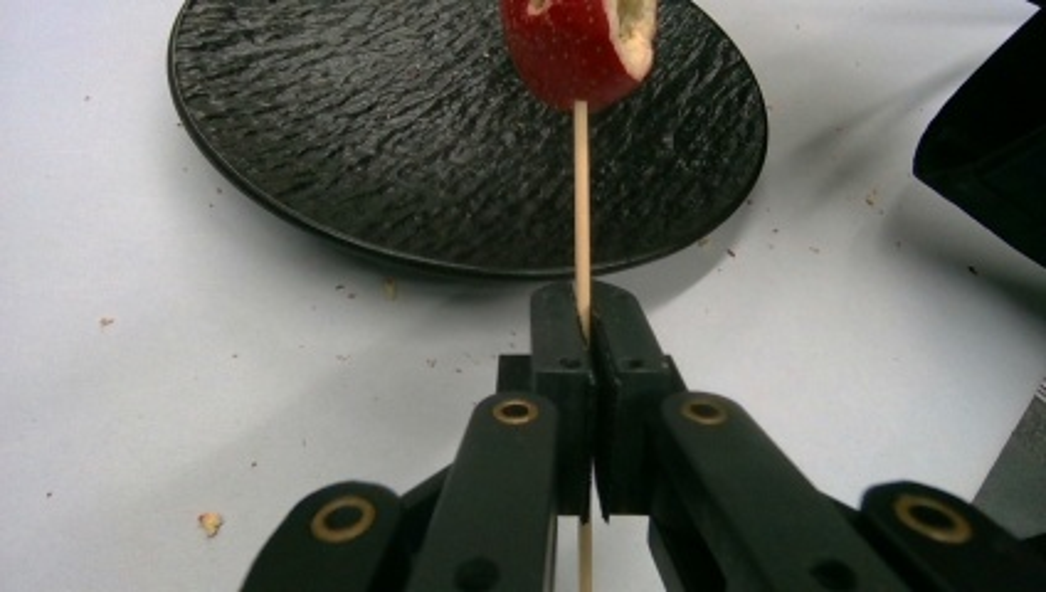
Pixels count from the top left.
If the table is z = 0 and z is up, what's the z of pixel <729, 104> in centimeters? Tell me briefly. It's 1.9 centimeters up.
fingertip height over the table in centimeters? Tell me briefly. The tips are 3.7 centimeters up.
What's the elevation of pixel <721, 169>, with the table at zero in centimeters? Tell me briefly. It's 1.9 centimeters up.
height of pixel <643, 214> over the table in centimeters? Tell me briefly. Its height is 1.7 centimeters.
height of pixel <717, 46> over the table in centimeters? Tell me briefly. Its height is 2.1 centimeters.
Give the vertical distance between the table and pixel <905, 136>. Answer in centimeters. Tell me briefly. It's 0.0 centimeters up.
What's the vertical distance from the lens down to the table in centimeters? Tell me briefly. The camera is at 13.2 centimeters.
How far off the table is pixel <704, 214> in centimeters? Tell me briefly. Its height is 2.1 centimeters.
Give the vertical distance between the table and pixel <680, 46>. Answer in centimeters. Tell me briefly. It's 1.7 centimeters up.
